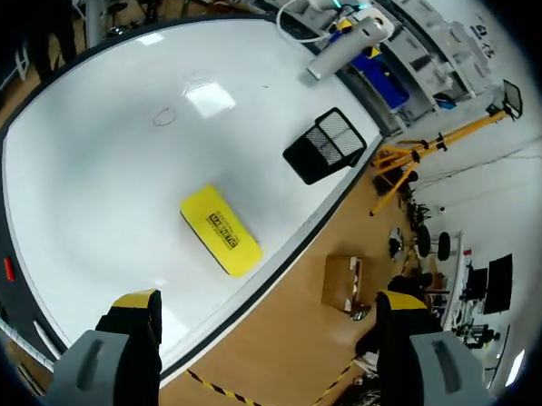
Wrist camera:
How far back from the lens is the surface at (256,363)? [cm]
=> 87.0 cm or so.
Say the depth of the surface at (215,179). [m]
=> Roughly 0.250 m.
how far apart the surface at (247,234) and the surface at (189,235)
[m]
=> Somewhere around 0.073 m.
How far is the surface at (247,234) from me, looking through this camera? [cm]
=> I'd say 22.1 cm.
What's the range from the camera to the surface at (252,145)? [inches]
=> Roughly 11.4 in.
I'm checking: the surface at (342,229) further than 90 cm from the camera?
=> Yep
